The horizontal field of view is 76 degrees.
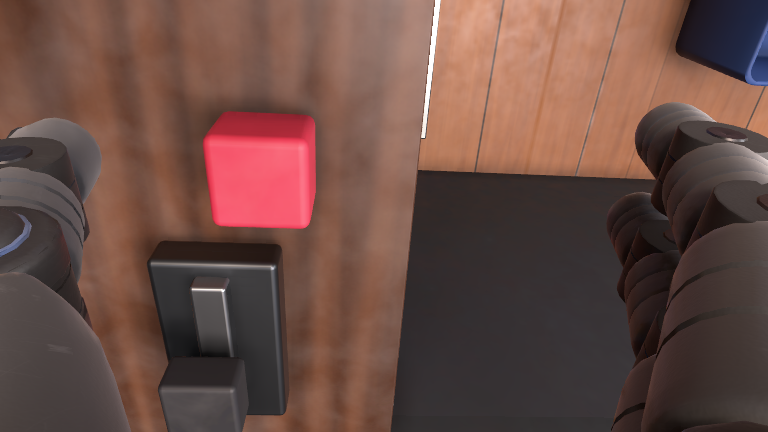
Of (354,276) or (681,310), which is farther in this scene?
(354,276)

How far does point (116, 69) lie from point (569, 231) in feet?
3.25

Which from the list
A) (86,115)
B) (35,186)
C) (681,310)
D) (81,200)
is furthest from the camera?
(86,115)

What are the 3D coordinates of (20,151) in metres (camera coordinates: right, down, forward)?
(-0.087, -0.015, 0.119)

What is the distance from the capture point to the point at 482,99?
1242 millimetres

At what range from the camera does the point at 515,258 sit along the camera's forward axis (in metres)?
0.99

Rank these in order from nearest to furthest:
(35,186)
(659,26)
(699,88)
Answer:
(35,186)
(659,26)
(699,88)

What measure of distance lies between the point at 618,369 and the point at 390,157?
60.6cm

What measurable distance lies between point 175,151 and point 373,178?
13.3cm

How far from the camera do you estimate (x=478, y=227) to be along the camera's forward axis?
1.09m

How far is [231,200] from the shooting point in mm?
293

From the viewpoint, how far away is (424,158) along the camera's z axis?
131.7 cm

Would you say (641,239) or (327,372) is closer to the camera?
(641,239)

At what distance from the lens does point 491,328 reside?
812 mm

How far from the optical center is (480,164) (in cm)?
133.2

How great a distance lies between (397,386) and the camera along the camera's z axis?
2.287 ft

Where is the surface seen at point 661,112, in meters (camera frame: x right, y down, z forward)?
(0.080, -0.030, 0.143)

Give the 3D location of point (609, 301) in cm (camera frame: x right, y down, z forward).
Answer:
(40.6, 15.4, 89.2)

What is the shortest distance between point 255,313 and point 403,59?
0.678 feet

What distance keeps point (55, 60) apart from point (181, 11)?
8.5 centimetres

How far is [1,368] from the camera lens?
0.203 ft

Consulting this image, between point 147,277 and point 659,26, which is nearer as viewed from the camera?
point 147,277

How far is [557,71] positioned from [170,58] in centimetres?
109.9
